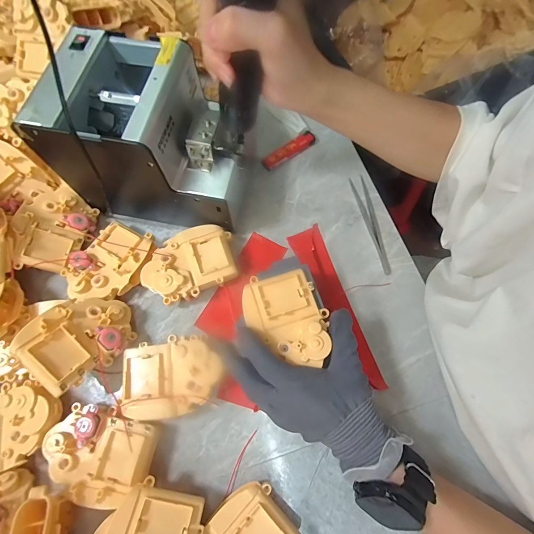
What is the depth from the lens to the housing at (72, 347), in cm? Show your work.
Edge pixels: (27, 370), (127, 305)
Real size across the line of sight ~ 11.5 cm
Apparent size = sqrt((127 - 27)**2 + (370 - 305)**2) = 119 px
Focal length ~ 310 px
Depth = focal length * real size / apparent size = 310 * 11.5 / 119 = 30.0 cm
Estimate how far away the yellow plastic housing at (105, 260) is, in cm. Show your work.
Edge pixels: (74, 299), (147, 233)
Real size across the line of sight ~ 10.8 cm
Apparent size = sqrt((147 - 74)**2 + (299 - 233)**2) = 98 px
Depth = focal length * real size / apparent size = 310 * 10.8 / 98 = 34.2 cm
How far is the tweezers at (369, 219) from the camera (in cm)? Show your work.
Edge pixels: (351, 179), (387, 275)
Real size across the line of sight ~ 12.8 cm
Apparent size = sqrt((387 - 351)**2 + (275 - 179)**2) = 103 px
Depth = focal length * real size / apparent size = 310 * 12.8 / 103 = 38.5 cm
